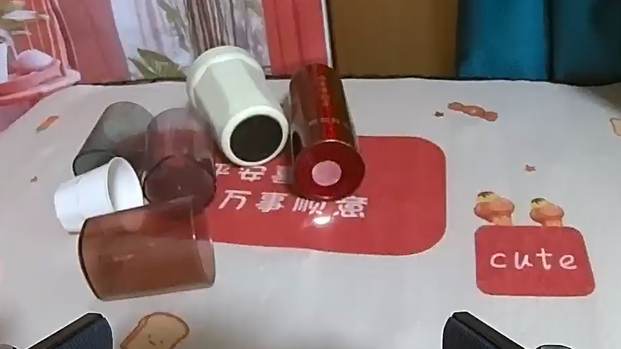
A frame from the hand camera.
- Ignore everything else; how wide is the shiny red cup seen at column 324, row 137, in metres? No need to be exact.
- around 0.05 m
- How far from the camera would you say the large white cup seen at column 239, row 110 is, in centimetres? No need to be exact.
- around 46 cm
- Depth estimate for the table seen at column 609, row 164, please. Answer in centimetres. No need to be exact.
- around 42 cm
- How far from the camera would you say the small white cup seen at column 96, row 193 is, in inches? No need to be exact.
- around 16 in
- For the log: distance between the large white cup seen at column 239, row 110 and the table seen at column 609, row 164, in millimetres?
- around 362 mm
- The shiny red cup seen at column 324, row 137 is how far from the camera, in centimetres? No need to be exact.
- around 42 cm
